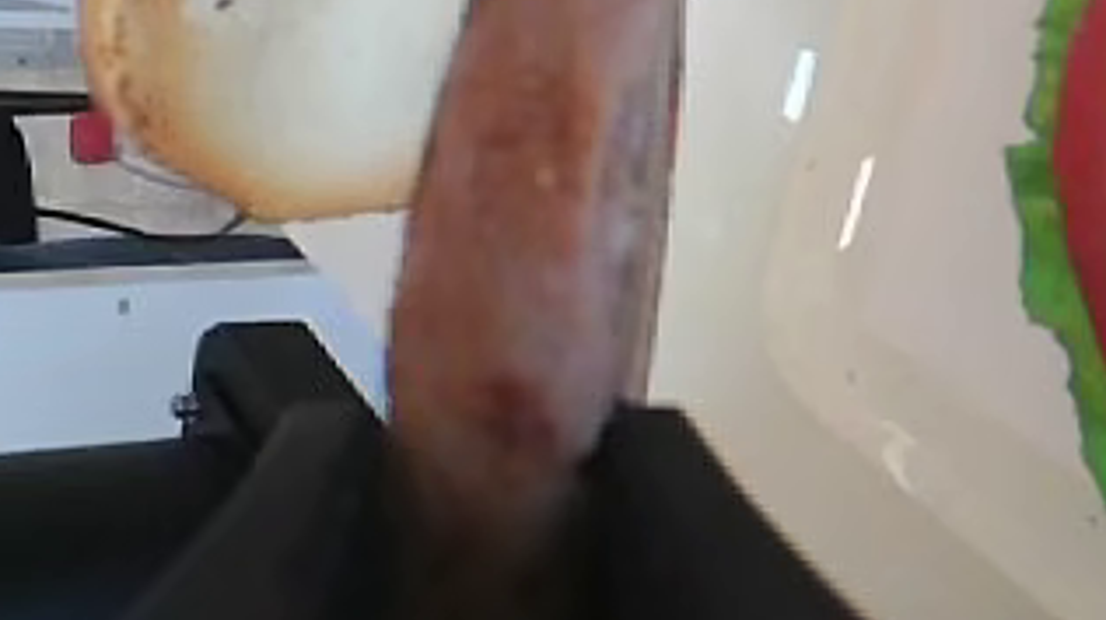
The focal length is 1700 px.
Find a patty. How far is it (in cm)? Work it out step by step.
Pixel: (533, 229)
Edge pixels: (391, 328), (644, 362)
Size in the image = sqrt((644 - 391)**2 + (362 - 328)**2) = 255 px
Actual size ~ 1.7 cm
Distance from the camera = focal length * actual size / size in the image = 1700 * 1.7 / 255 = 11.3 cm
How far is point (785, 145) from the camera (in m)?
0.28
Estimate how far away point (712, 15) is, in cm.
27.2
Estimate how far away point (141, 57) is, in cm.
29.3
